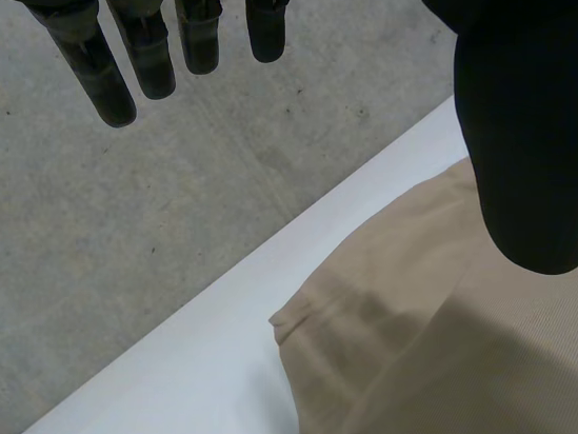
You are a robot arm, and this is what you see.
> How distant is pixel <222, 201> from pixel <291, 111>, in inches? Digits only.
7.4
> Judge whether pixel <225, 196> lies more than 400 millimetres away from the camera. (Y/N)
Y.
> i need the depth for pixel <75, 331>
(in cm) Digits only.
60.9
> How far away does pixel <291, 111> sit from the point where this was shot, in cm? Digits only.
68.9
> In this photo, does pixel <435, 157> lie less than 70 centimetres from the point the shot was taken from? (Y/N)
Y.
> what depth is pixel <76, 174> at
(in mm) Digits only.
594
